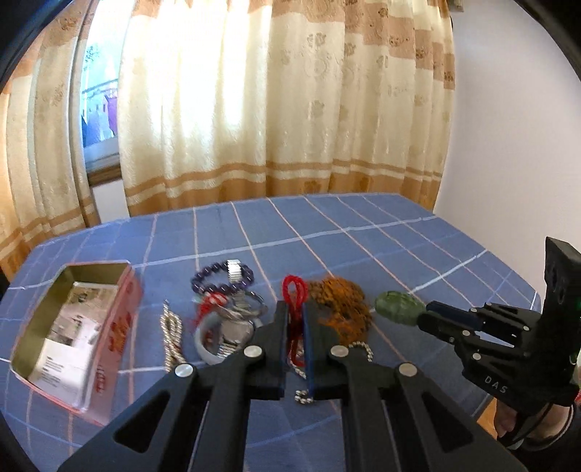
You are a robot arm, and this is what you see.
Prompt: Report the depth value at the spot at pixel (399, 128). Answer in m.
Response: 0.989 m

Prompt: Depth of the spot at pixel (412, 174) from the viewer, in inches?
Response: 46.2 in

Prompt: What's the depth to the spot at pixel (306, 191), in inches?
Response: 36.9 in

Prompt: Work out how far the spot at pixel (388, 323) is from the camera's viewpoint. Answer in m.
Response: 0.238 m

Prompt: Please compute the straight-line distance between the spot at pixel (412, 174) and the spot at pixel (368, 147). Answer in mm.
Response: 382 mm

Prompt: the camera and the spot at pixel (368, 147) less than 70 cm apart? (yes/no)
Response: No

